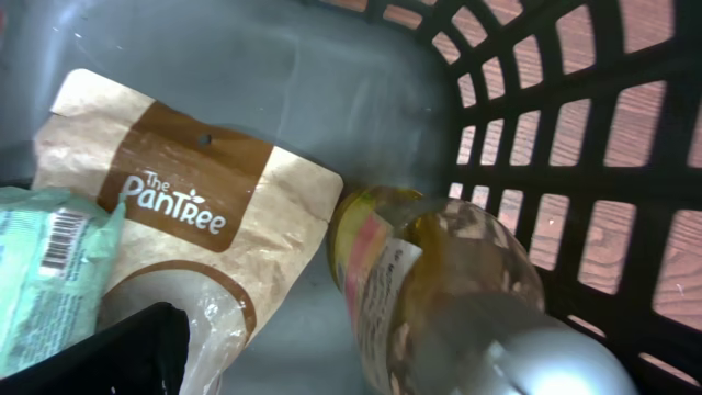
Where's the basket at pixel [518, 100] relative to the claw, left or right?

Right.

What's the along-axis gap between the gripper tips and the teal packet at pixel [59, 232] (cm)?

Around 6.1 cm.

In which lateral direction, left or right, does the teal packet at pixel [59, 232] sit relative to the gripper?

Left.

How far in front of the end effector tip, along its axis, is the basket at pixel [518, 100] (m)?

Around 0.081 m.

